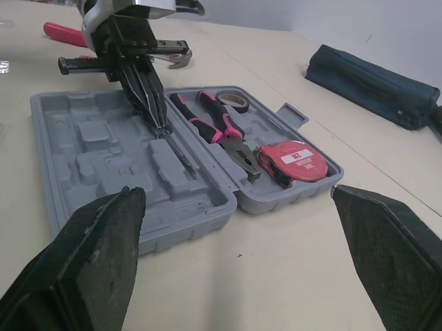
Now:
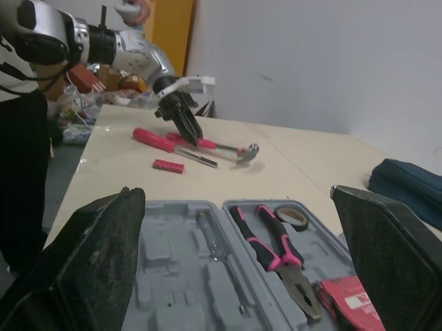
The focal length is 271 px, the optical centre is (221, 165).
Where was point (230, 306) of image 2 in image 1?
[176, 172]
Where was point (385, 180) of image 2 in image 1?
[321, 67]
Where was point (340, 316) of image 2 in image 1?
[276, 170]
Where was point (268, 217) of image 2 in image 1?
[209, 100]
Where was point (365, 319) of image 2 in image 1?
[298, 170]
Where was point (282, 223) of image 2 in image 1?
[223, 105]
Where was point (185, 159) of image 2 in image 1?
hidden
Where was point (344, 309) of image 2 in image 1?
[280, 165]
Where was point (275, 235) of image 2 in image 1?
[216, 115]
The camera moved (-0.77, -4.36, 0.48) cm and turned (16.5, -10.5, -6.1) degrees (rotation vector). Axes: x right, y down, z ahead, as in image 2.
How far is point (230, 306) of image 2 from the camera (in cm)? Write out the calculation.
Same point in image 1: (176, 172)
Lens distortion: small
Without the rotation = (176, 172) rotated by (-16.5, 10.5, 6.1) degrees = (221, 250)
Shift in y = 250 - 306 = -56 px
Pixels from centre = 250 - 165 = 85 px
Depth = (focal length * move down - pixels from centre * move ahead) / shift = (271 * (-4.36) - 85 * 0.48) / (-56) = (-1181.56 - 40.8) / (-56) = -1222.36 / (-56) = 21.8 cm
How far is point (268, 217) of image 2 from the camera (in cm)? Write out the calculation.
Same point in image 1: (209, 100)
Lens distortion: small
Without the rotation = (209, 100) rotated by (-16.5, 10.5, 6.1) degrees = (262, 181)
Shift in y = 181 - 217 = -36 px
Pixels from centre = 181 - 165 = 16 px
Depth = (focal length * move down - pixels from centre * move ahead) / shift = (271 * (-4.36) - 16 * 0.48) / (-36) = (-1181.56 - 7.68) / (-36) = -1189.24 / (-36) = 33.0 cm
